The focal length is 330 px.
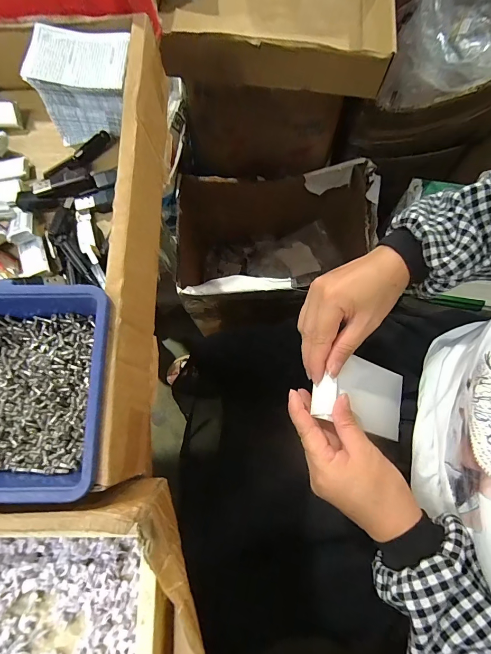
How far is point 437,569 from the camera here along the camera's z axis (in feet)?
0.668

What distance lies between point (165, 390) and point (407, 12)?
1.071 m

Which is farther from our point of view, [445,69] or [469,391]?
[445,69]

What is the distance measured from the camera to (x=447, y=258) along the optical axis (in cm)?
27.3

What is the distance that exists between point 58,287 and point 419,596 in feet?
0.990

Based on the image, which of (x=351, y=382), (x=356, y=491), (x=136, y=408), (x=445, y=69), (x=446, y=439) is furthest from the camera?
(x=445, y=69)

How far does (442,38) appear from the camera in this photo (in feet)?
1.868

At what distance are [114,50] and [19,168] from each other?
12.0 cm

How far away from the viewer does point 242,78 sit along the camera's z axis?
504 mm

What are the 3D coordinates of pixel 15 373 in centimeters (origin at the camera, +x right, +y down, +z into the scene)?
(-15.4, 3.3, 21.6)

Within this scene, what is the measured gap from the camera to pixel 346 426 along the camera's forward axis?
27.0 centimetres

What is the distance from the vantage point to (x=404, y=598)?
205 mm

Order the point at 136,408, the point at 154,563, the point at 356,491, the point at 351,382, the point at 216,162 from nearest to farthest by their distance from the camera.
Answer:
1. the point at 154,563
2. the point at 136,408
3. the point at 356,491
4. the point at 351,382
5. the point at 216,162

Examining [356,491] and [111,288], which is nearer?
[111,288]

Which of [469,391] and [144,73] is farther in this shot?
[144,73]

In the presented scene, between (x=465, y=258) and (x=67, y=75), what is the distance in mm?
336

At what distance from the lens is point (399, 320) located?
0.410m

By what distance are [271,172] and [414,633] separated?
2.785 feet

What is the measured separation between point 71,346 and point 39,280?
7.0 cm

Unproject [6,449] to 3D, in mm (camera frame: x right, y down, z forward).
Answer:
(-147, 77, 195)

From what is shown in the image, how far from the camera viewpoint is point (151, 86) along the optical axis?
0.272m

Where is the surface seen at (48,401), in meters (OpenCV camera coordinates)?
(-0.129, 0.051, 0.210)

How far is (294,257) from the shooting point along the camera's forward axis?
877 mm
